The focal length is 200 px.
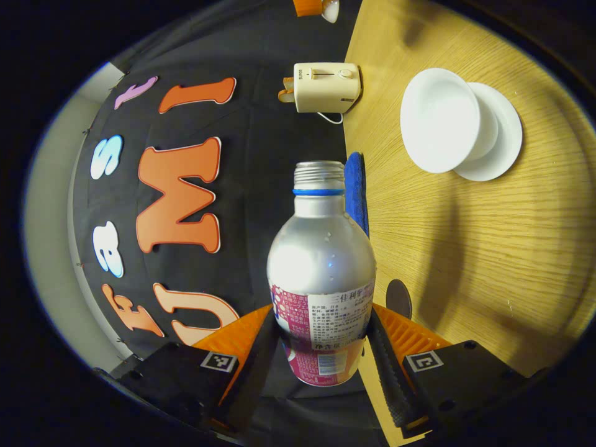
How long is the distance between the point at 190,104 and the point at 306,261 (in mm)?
736

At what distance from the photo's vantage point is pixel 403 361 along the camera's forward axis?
5.9 cm

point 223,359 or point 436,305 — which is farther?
point 436,305

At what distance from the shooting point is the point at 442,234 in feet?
0.550

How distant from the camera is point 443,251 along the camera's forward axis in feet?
0.542

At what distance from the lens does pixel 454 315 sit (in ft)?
0.429

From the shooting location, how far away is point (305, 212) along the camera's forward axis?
9.6 centimetres

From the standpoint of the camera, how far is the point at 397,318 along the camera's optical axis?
10.3cm

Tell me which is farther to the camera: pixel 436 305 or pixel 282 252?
pixel 436 305

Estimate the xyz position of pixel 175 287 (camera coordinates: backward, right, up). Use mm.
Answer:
(-504, -387, -221)

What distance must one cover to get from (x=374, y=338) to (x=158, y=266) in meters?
0.638

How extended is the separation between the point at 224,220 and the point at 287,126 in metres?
0.367

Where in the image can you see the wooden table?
(511, 248)

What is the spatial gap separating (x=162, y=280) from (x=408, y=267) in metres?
0.654

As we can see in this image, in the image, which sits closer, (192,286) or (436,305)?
(436,305)

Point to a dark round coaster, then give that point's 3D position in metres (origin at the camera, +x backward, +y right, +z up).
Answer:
[399, 299], at (-0.252, 0.151, -0.132)

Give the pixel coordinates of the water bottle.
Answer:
(321,273)

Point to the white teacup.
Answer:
(441, 121)

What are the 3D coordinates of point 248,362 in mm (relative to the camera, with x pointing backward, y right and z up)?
(-70, -26, -74)

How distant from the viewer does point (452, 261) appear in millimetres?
149

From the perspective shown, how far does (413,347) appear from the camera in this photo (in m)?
0.070
